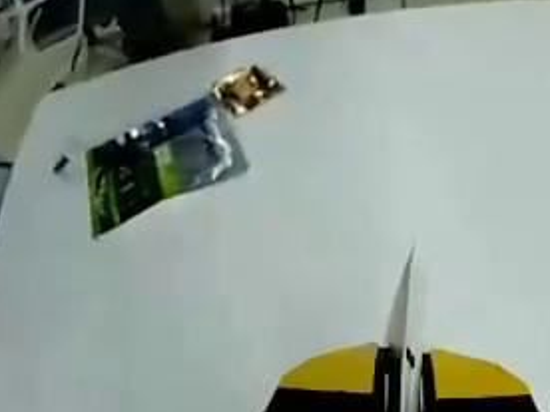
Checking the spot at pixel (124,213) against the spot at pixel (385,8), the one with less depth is the spot at pixel (124,213).
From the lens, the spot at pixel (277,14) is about 166.9 centimeters away.
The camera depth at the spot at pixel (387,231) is 30.6 centimeters.
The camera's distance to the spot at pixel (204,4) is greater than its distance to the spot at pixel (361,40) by 131.9 centimeters.
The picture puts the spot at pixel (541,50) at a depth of 39.5 centimeters.
